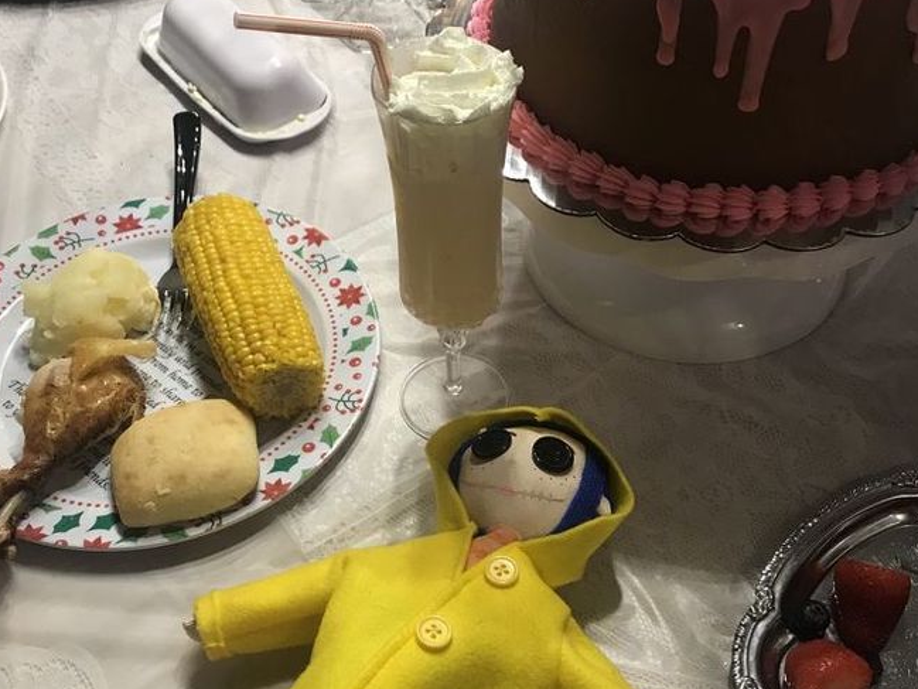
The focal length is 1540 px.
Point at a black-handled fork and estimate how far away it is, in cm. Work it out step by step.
Location: (183, 200)
Endpoints: (171, 327), (188, 112)
Size in the image = √((188 − 171)² + (327 − 112)²) = 216 px
Actual size ≈ 14.3 cm
Depth = focal length × actual size / size in the image = 1540 × 14.3 / 216 = 102.0 cm
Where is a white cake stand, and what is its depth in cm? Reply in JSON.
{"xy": [692, 283], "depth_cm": 95.9}
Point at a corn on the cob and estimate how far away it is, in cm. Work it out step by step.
Location: (249, 307)
Endpoints: (201, 200), (294, 412)
Size in the image = √((294 − 201)² + (412 − 200)²) = 232 px
Actual size ≈ 13.7 cm
Depth = focal length × actual size / size in the image = 1540 × 13.7 / 232 = 90.9 cm
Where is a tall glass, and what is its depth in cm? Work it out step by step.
Location: (446, 241)
Endpoints: (423, 40), (454, 413)
Size in the image = √((454 − 423)² + (413 − 40)²) = 374 px
Actual size ≈ 20.4 cm
Depth = focal length × actual size / size in the image = 1540 × 20.4 / 374 = 84.0 cm
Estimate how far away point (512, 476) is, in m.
0.814
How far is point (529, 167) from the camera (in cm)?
89.2
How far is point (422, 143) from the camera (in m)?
0.788
